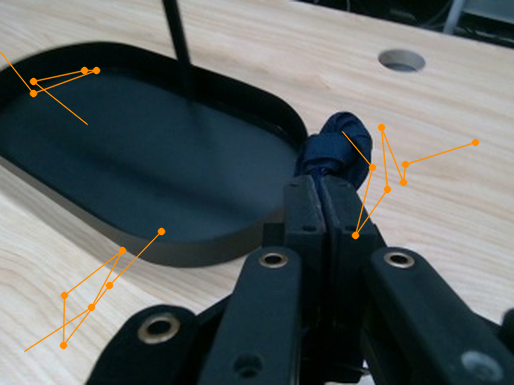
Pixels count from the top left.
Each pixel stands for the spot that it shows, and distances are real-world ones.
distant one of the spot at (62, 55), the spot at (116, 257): The spot at (62, 55).
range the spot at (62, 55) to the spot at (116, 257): 238 millimeters.
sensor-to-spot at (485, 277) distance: 194 millimeters.
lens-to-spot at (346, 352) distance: 83 millimeters.
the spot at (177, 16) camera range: 264 millimeters.
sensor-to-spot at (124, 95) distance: 337 millimeters.
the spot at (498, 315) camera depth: 180 millimeters.
